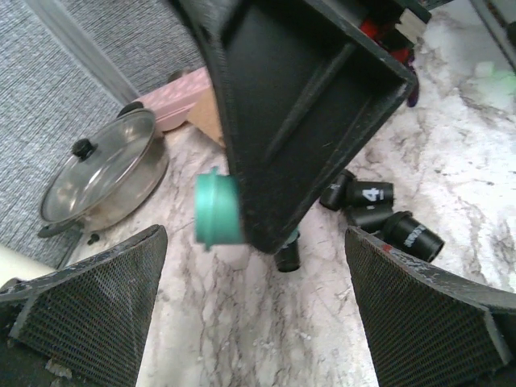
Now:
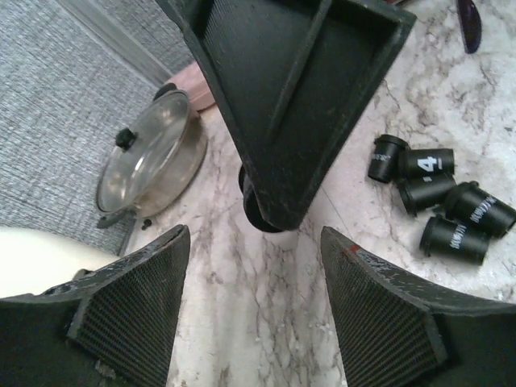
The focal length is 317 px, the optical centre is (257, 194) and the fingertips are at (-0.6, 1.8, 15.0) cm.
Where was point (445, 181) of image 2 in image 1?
[385, 211]
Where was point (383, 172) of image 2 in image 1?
[332, 199]
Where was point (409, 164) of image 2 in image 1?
[355, 194]
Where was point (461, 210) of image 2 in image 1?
[397, 235]
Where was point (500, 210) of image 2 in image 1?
[428, 237]
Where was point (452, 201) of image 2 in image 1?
[390, 228]
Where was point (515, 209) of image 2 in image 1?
[441, 237]
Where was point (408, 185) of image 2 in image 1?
[353, 212]
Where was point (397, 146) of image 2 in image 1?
[346, 177]
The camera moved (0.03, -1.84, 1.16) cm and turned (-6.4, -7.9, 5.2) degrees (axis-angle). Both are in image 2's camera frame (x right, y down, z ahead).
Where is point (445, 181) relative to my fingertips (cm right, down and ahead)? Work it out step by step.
Same point in image 1: (385, 211)
Lens distortion: small
Corrected for the turn = (385, 211) rotated by (6.4, 7.9, -5.2) degrees = (439, 161)
Shift in y = 161 − 181 = -20 px
Pixels from centre = 161 − 194 = -33 px
Depth = (focal length × move down − pixels from centre × move ahead) / shift = (317 × (-1.84) − (-33) × 1.16) / (-20) = (-583.28 − (-38.28)) / (-20) = -545 / (-20) = 27.2 cm
Right of the camera ≈ 16.3 cm
Down from the camera ≈ -1.1 cm
From the fingertips = (right, down, depth) − fingertips = (16.3, -1.1, 27.2) − (-0.6, 1.8, 15.0) = (16.9, -2.9, 12.2) cm
Would the fingertips close on that exact spot? no
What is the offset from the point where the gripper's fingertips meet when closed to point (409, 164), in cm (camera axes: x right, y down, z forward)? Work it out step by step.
Same point in image 1: (355, 194)
Lens distortion: small
Corrected for the turn = (355, 194) rotated by (6.4, 7.9, -5.2) degrees = (404, 146)
Shift in y = 146 − 164 = -18 px
Pixels from centre = 146 − 194 = -48 px
Depth = (focal length × move down − pixels from centre × move ahead) / shift = (317 × (-1.84) − (-48) × 1.16) / (-18) = (-583.28 − (-55.68)) / (-18) = -527.6 / (-18) = 29.3 cm
Right of the camera = (x − centre x) × depth / focal length = (409 − 257) × 29.3 / 317 = 14.0 cm
Down from the camera = (y − centre y) × depth / focal length = (164 − 194) × 29.3 / 317 = -2.8 cm
From the fingertips = (right, down, depth) − fingertips = (14.0, -2.8, 29.3) − (-0.6, 1.8, 15.0) = (14.6, -4.6, 14.3) cm
Would the fingertips close on that exact spot? no
